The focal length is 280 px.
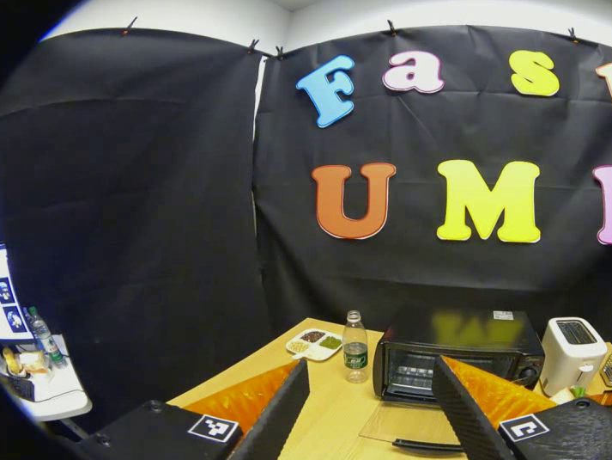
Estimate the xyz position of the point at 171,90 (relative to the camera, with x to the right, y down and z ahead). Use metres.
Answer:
(-0.535, -0.571, 0.797)

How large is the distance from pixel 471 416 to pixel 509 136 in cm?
88.3

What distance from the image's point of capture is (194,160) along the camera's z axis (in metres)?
0.90

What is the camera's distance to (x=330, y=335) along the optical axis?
750 millimetres

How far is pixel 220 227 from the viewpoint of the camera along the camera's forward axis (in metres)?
0.97

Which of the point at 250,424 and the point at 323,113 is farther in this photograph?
the point at 323,113

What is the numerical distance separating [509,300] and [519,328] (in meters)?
0.32

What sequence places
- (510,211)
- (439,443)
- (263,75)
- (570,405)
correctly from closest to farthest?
(570,405) < (439,443) < (510,211) < (263,75)

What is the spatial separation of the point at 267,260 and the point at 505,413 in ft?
3.43

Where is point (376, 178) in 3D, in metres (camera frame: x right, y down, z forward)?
(0.221, -0.192, 0.852)

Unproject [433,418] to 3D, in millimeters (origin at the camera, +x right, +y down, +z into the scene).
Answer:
(224, 423, 374)

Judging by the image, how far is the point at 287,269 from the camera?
3.443 ft

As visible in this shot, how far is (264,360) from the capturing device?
66.1cm

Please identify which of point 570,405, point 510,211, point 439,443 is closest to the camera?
point 570,405

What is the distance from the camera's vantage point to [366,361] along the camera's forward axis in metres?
0.53

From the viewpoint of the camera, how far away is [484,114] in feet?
2.14

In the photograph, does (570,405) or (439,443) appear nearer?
(570,405)

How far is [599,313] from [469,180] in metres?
0.68

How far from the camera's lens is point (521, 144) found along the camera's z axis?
60.4 cm

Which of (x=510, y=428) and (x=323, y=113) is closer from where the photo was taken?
(x=510, y=428)

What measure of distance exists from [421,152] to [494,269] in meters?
0.47

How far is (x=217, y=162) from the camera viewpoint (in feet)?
3.14

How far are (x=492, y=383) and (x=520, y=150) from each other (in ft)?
2.77
